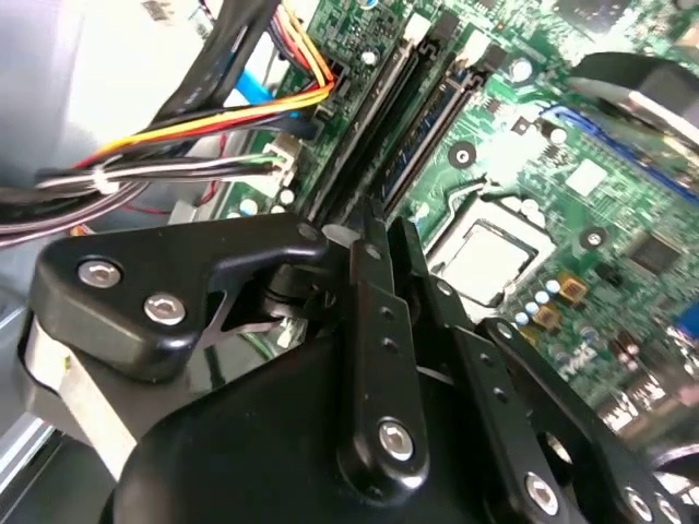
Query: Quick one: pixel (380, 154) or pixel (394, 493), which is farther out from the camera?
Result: pixel (380, 154)
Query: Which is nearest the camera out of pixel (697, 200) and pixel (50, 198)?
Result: pixel (50, 198)
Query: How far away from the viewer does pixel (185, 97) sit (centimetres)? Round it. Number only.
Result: 13
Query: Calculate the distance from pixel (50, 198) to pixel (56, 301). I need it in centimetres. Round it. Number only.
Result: 9
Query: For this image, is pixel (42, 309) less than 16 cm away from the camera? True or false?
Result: true
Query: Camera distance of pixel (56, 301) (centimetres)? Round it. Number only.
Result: 7
